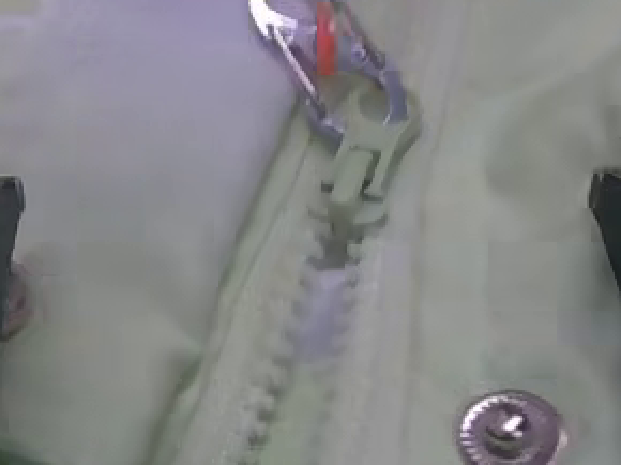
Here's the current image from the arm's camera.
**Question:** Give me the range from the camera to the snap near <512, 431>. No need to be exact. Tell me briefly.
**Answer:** Roughly 10 centimeters.

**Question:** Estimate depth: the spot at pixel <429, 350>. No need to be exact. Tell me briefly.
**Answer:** About 10 centimeters from the camera.

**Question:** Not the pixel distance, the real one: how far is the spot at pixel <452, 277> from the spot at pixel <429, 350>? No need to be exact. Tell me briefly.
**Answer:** Approximately 1 centimeter.

